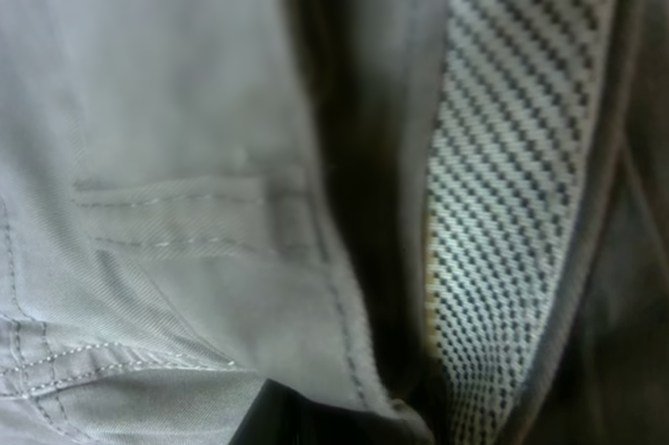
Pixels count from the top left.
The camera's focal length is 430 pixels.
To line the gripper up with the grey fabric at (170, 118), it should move 0.022 m left and 0.058 m up.
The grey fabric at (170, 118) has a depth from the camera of 0.075 m.
